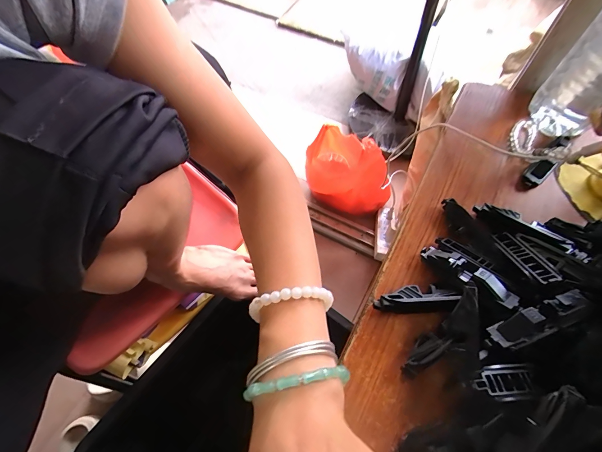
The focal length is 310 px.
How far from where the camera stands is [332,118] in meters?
1.17

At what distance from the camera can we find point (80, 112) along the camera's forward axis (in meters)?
0.15

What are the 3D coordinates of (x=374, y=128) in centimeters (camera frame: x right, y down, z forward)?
(26.4, -35.2, 113.5)

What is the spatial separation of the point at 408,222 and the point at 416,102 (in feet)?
3.10

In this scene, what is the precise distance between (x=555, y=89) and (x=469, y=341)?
0.985 feet

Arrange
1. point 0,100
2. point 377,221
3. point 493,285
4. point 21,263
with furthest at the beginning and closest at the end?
point 377,221, point 493,285, point 21,263, point 0,100

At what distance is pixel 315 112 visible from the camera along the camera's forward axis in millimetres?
1235

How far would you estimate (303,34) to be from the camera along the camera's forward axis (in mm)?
1466

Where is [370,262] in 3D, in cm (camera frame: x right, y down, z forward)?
(20.0, 10.4, 90.3)

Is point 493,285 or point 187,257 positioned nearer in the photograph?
point 493,285

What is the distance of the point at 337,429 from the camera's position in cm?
17.3

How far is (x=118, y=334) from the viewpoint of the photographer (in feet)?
1.49

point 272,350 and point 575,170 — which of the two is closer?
point 272,350

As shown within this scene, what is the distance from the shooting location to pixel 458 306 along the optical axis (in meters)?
0.23

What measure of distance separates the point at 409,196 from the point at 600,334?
0.70 meters

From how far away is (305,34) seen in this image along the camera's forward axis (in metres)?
1.46

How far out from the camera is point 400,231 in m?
0.30

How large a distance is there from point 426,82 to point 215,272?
0.92 metres

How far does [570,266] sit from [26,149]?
346 mm

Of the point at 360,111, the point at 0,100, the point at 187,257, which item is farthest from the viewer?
the point at 360,111

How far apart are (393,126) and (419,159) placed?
351 millimetres

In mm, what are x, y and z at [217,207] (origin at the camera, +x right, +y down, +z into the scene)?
(-149, -32, 559)

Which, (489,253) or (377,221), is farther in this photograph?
(377,221)
